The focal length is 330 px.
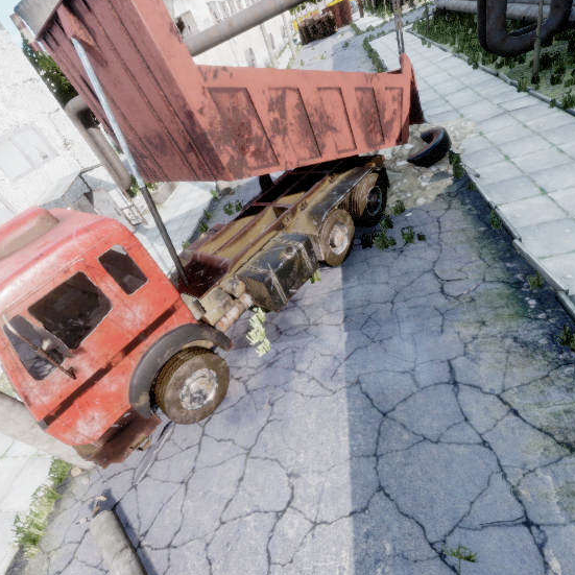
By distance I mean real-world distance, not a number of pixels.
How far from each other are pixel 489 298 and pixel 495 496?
3.16 m

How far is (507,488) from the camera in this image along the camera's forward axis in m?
3.74

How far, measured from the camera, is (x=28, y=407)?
149 inches

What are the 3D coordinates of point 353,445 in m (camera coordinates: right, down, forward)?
(0.93, 2.24, 4.71)

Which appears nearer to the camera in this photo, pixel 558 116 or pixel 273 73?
pixel 273 73

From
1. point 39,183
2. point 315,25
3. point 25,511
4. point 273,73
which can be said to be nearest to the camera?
point 273,73

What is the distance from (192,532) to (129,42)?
255 inches

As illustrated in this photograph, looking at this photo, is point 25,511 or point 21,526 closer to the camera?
point 21,526

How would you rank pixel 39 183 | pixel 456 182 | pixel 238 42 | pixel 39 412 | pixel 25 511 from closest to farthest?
1. pixel 39 412
2. pixel 25 511
3. pixel 456 182
4. pixel 39 183
5. pixel 238 42

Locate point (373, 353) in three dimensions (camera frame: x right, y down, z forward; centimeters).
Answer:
(146, 114, 576)

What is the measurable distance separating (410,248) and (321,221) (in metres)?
2.15

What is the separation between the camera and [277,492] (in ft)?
15.0

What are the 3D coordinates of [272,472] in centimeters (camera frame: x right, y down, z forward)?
(-22, 270, 481)

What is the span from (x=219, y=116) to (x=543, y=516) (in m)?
6.07

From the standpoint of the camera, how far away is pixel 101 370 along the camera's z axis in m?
4.27

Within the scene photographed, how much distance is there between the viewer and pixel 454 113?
12.3 metres

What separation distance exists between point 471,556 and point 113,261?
6894 millimetres

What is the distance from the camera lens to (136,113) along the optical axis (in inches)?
208

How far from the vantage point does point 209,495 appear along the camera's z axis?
4874 mm

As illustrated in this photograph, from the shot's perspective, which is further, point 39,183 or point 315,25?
point 315,25

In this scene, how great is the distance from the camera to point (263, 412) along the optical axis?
5.62m

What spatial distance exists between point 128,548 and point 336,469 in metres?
3.03

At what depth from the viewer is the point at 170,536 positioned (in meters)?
4.61
